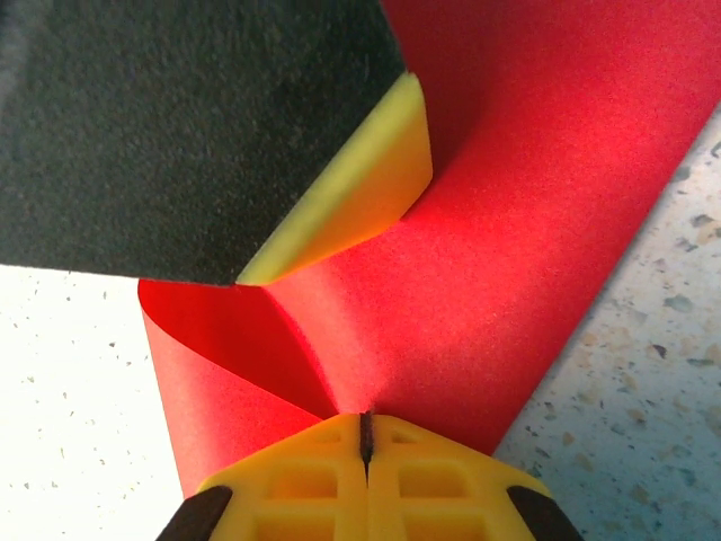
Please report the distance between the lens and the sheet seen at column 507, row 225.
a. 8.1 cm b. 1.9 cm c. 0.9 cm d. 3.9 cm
a

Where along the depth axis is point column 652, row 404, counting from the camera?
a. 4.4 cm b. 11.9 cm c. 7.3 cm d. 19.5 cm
c

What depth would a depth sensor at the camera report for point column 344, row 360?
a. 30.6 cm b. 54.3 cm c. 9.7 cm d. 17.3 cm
c

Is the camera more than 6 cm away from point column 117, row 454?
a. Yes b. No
a

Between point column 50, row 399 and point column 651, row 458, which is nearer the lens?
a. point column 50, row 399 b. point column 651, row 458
b

